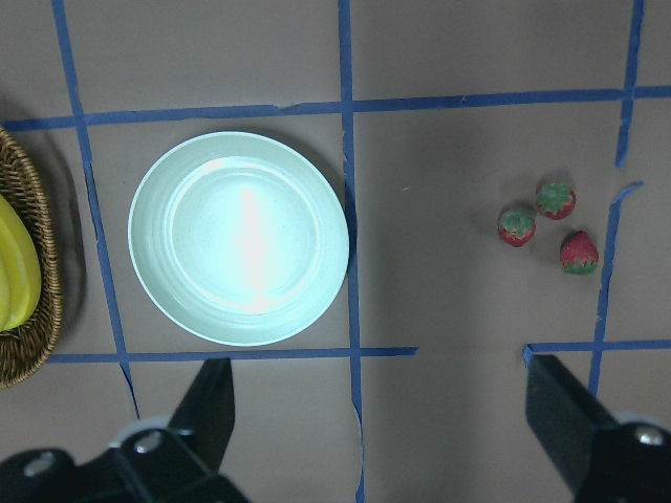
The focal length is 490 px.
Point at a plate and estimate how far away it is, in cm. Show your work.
Position in the image: (238, 243)
Edge pixels: (128, 238), (347, 238)
Apparent span = 347 - 128 = 219 px
Actual span ≈ 19.7 cm
Distance from the camera = focal length · actual span / apparent span = 490 · 19.7 / 219 = 44.1 cm
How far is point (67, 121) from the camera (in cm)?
43.6
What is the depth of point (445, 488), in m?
0.54
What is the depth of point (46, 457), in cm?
9.4
